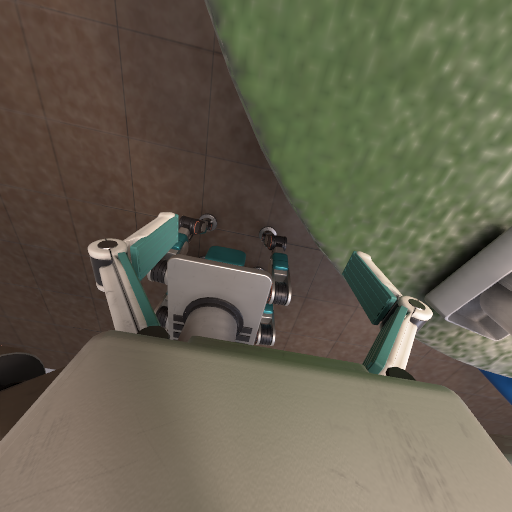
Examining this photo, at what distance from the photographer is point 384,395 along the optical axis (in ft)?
0.16

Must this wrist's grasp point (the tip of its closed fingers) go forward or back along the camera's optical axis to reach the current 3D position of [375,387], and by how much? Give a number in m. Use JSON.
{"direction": "back", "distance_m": 0.122}

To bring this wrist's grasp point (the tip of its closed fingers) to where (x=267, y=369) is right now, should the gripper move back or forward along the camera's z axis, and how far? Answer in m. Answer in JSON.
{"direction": "back", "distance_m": 0.123}

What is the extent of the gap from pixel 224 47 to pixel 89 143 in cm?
108.9

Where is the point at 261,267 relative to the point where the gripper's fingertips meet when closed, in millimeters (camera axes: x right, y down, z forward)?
(25, 77, 1037)

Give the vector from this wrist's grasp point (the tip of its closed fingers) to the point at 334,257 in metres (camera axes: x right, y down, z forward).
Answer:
(0.102, 0.011, 0.113)

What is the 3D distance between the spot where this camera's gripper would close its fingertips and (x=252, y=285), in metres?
0.43

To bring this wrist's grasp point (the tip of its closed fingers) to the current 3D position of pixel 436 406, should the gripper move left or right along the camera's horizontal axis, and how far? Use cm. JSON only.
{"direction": "right", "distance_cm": 3.6}

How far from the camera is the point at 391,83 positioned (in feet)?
0.62

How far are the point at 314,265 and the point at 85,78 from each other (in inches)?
52.50

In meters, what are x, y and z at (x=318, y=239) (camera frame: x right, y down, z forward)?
(0.084, -0.022, 0.275)

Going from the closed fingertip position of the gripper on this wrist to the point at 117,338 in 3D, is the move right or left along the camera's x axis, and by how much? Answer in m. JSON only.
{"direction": "left", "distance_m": 0.040}

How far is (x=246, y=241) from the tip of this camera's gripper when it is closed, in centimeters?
97.3

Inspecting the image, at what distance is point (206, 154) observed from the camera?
0.93 m

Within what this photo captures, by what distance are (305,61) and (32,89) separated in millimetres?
1272

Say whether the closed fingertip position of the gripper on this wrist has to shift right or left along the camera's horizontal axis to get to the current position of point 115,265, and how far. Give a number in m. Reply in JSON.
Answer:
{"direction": "left", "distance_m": 0.075}

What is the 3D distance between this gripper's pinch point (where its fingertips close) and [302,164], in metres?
0.12

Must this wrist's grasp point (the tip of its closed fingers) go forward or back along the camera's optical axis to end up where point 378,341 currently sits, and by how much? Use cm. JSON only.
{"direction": "back", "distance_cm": 7.3}

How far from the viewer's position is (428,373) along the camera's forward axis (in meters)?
1.66

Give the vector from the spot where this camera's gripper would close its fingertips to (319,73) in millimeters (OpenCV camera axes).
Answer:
(51, -159, 16)
